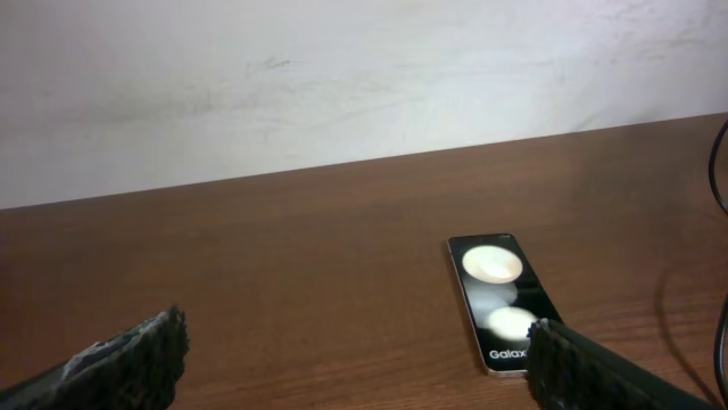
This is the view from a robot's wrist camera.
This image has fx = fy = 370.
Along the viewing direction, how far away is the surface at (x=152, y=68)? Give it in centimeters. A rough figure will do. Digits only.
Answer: 51
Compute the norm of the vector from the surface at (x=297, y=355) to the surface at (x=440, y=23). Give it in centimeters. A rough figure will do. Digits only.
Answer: 48
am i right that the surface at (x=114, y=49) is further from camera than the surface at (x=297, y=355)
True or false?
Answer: True.
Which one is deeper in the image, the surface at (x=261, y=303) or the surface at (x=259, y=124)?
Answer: surface at (x=259, y=124)
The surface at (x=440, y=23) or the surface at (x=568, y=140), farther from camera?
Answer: surface at (x=568, y=140)
